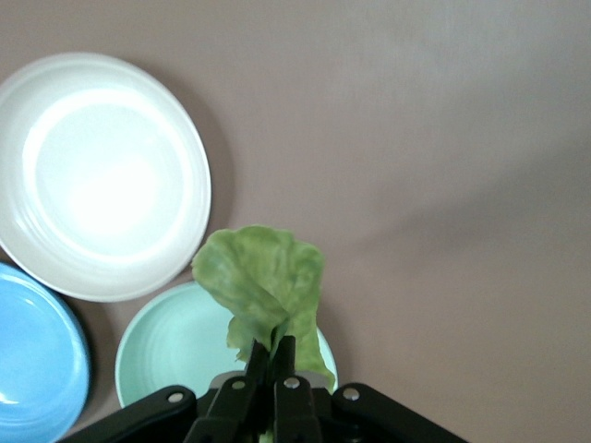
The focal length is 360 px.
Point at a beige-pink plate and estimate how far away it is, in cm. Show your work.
Location: (102, 176)
Edge pixels: (105, 55), (105, 302)
Span in pixels = 302 − 55 = 247 px
Actual span ≈ 19.9 cm
Depth = focal length × actual span / span in pixels = 360 × 19.9 / 247 = 29.0 cm
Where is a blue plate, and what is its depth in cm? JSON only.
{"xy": [37, 361], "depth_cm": 34.0}
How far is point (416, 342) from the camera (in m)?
0.316
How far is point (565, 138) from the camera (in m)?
0.281
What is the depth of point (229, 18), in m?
0.281
